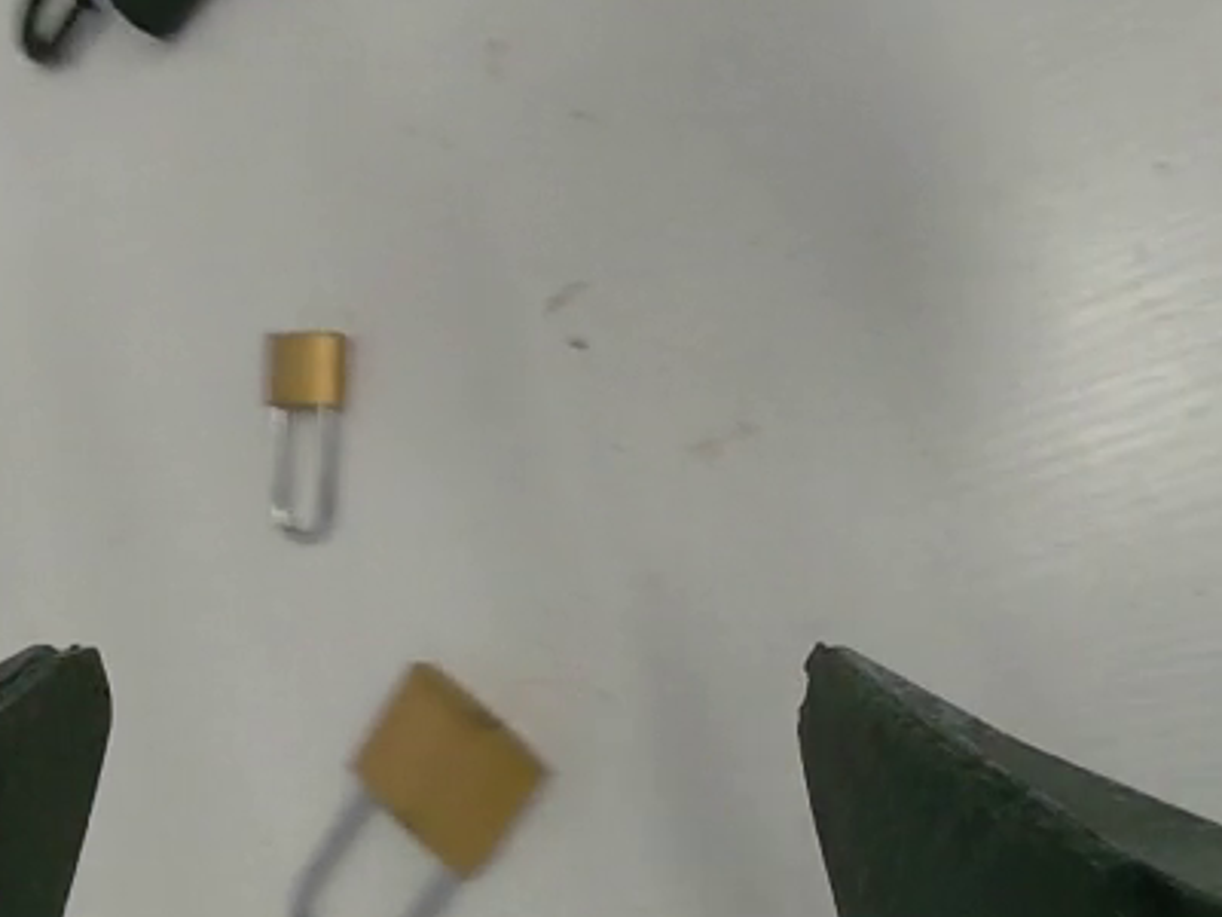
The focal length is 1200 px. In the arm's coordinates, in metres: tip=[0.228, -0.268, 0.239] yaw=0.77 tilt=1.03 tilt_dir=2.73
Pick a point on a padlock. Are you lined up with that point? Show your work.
Padlock: pixel (438, 765)
Spot straight below the gripper: (873, 627)
Error right in the picture: about -0.131 m
Error up in the picture: about -0.046 m
Picture right, in the arm's axes = (cos(yaw), sin(yaw)) = (cos(0.77), sin(0.77)) = (0.718, 0.696)
Picture up, in the arm's axes = (-sin(yaw), cos(yaw)) = (-0.696, 0.718)
Move = error right * picture right + error up * picture up = -0.131 * (0.718, 0.696) + (-0.046) * (-0.696, 0.718) = (-0.062, -0.124) m
Goal = tip + move = (0.228, -0.268) + (-0.062, -0.124) = (0.166, -0.392) m
Distance to move = sqrt((-0.062)^2 + (-0.124)^2) = 0.139 m
Lined up (within 0.02 m)? 0.139 >= 0.02, so no
